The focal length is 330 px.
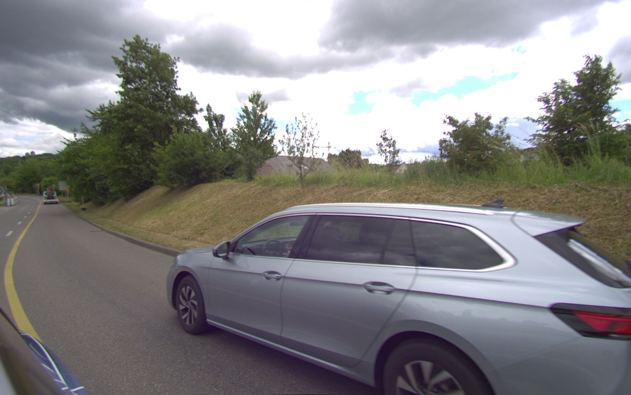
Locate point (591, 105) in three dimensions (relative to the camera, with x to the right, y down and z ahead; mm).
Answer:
(7324, -2295, 8538)

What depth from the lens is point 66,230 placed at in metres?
17.7

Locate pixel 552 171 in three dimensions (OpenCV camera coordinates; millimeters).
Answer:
(5537, -544, 7512)

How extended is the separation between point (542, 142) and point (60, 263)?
13.0 m

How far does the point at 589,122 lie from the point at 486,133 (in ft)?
8.84

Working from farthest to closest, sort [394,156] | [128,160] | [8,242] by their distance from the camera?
1. [128,160]
2. [8,242]
3. [394,156]

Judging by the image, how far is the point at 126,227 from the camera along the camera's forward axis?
1786 centimetres

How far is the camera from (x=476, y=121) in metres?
8.67

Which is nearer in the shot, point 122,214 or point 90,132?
point 122,214

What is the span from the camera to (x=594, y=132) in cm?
836

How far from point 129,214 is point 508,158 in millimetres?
23079

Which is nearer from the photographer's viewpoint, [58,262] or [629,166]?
[629,166]

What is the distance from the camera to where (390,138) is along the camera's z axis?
10839 millimetres

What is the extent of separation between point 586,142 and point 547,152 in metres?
0.89

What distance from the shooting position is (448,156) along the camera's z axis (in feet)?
28.3

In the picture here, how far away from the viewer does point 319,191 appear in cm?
1114

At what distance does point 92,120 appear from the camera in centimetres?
3884

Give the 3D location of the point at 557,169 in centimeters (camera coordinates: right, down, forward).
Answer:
(535, -56, 710)

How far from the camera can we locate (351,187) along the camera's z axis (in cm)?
1037

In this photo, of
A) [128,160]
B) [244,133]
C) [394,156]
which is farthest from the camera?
[128,160]

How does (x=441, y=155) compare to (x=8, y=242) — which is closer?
(x=441, y=155)

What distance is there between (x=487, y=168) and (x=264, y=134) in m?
12.6

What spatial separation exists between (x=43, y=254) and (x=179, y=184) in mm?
11528
